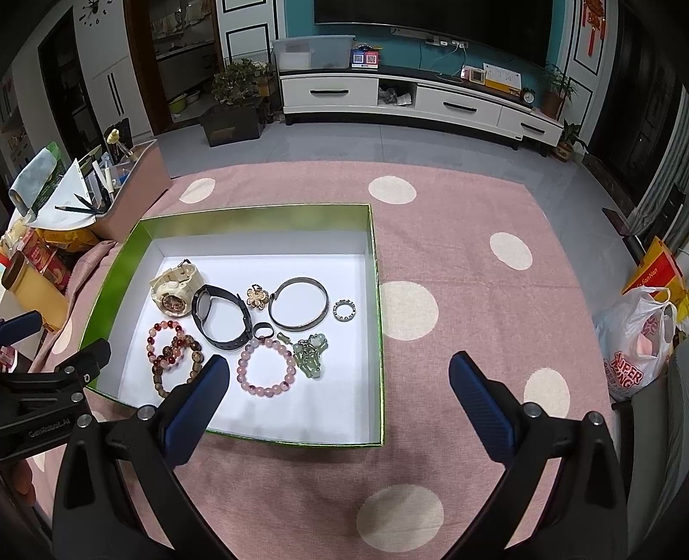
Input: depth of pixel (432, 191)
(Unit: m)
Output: Approximately 0.378m.
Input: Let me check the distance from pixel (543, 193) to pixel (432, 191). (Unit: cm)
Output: Approximately 141.5cm.
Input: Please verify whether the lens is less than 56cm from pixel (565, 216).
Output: No.
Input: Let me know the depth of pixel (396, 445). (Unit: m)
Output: Approximately 0.186m.
